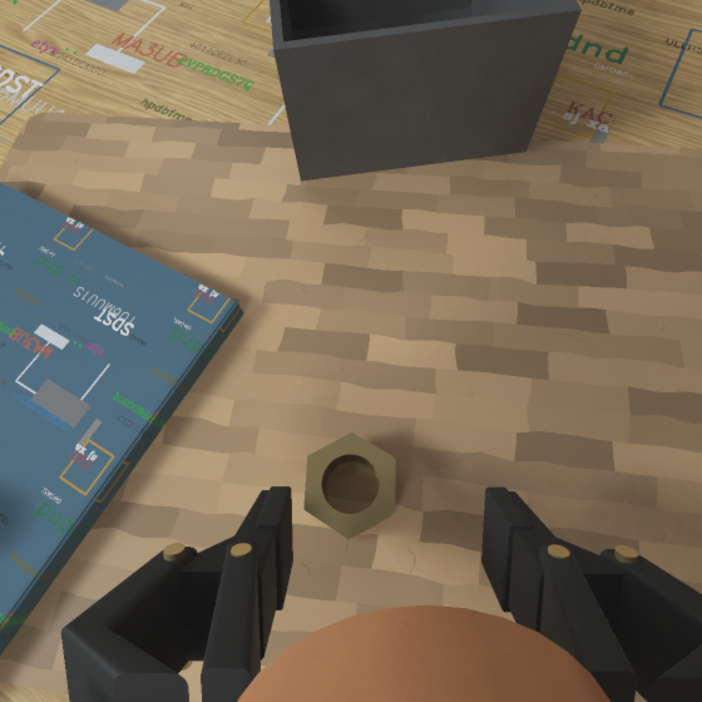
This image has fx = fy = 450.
Query: Please check if the fingers are aligned to the nut within 4 cm. Answer yes or no.
Result: yes
Query: Side offset from my fingertips to the bin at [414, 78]? [cm] Just the number. Count right as positive.
Result: +1.5
Query: If you want to line up with the point at [100, 553], is it a left or a right move?
Result: left
Query: The gripper must shift which way to line up with the point at [490, 137], left or right?
Result: right
